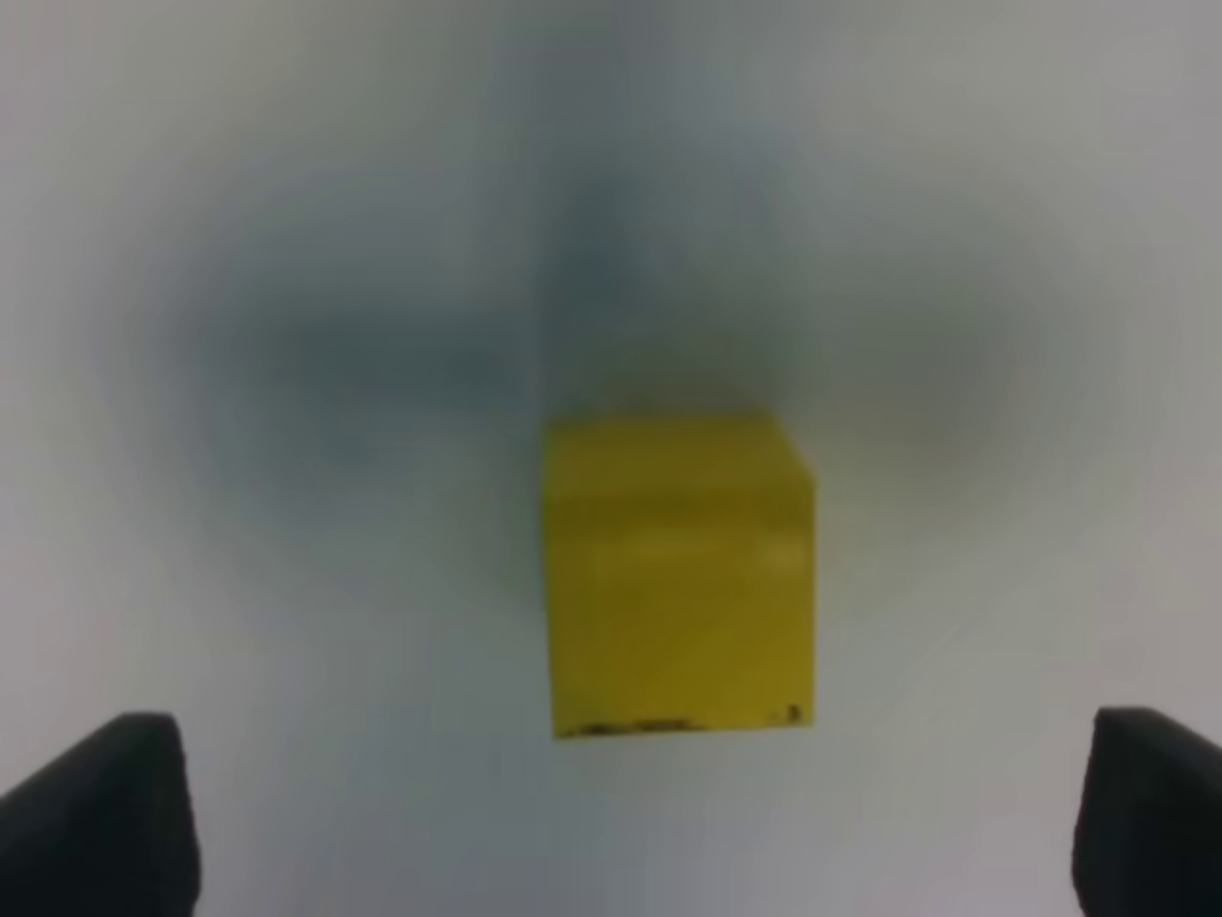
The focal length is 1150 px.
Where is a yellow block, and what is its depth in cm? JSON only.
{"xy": [676, 516], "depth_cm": 16.9}
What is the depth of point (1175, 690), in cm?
22.5
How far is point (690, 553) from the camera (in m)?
0.17
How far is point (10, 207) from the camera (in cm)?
19.5
